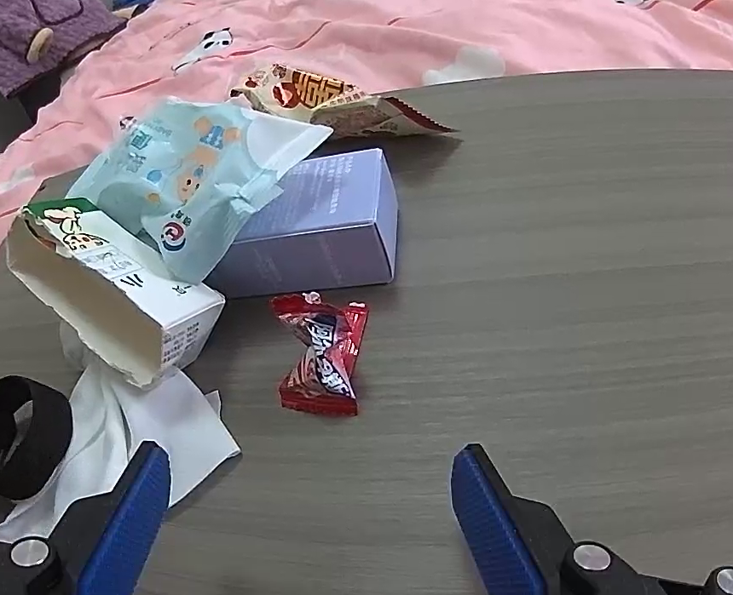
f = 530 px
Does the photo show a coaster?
No
